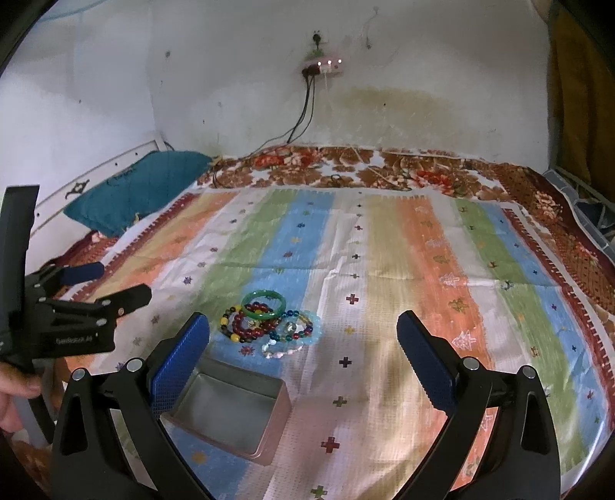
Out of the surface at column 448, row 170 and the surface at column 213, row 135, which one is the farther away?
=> The surface at column 213, row 135.
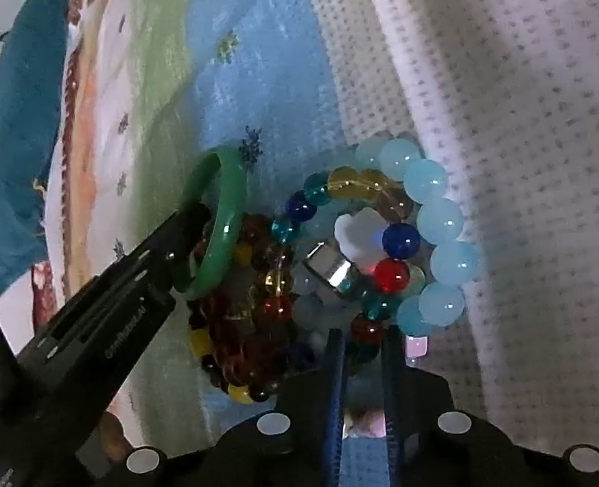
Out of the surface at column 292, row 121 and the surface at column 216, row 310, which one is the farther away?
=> The surface at column 216, row 310.
